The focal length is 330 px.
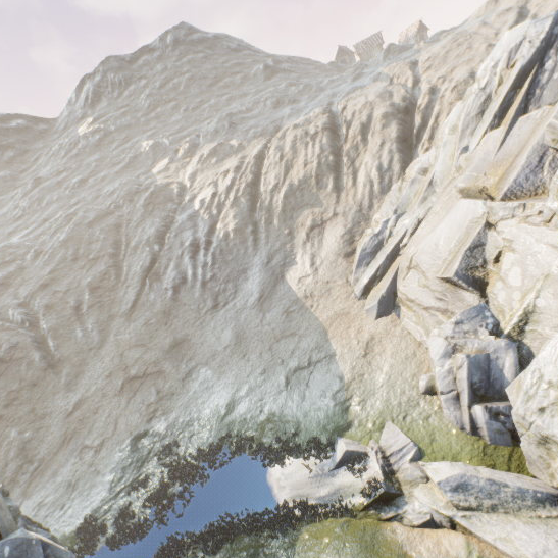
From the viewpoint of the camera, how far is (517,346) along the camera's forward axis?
11.7 metres

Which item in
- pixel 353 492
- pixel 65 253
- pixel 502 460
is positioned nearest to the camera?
pixel 502 460

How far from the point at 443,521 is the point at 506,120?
1751 cm

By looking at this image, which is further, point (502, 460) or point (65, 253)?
point (65, 253)

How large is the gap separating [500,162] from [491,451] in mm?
12842

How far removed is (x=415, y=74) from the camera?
3738 centimetres

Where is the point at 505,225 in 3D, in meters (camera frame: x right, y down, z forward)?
(9.72, -2.26, 13.57)

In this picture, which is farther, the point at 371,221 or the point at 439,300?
the point at 371,221

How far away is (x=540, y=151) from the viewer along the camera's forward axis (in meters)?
13.4

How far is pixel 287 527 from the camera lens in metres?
11.5

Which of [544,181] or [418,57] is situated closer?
[544,181]

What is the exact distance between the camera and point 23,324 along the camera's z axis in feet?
105

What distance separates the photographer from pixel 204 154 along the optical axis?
164 ft

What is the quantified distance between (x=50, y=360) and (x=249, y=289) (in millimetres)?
17773

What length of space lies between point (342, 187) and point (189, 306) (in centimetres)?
1719

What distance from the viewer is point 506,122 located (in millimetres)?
15634

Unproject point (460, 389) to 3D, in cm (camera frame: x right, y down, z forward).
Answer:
(720, 436, 1236)

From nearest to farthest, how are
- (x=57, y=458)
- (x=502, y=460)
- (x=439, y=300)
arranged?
1. (x=502, y=460)
2. (x=439, y=300)
3. (x=57, y=458)

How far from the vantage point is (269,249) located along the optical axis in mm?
29223

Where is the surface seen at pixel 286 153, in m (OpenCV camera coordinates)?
(0.91, -13.97, 37.15)

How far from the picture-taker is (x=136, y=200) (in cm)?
4547

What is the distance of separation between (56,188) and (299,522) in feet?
219

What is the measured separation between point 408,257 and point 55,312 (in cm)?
3195
